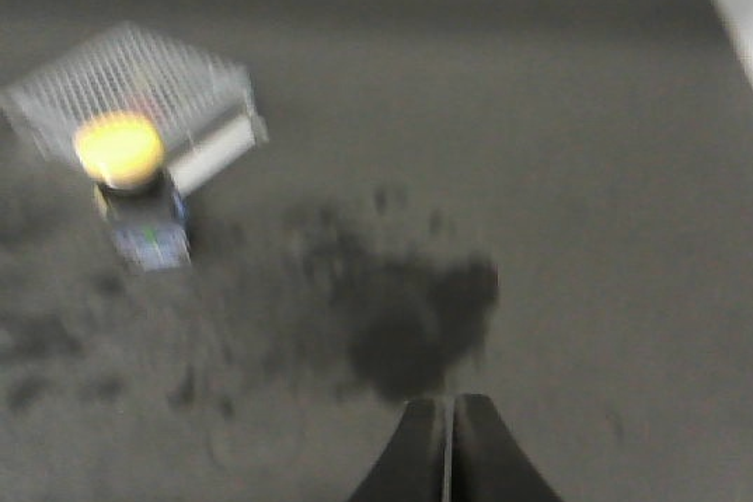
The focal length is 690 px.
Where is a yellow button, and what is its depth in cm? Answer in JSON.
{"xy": [119, 149], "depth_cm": 34.3}
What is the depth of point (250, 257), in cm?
39.6
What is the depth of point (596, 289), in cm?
38.7
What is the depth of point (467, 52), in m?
0.542
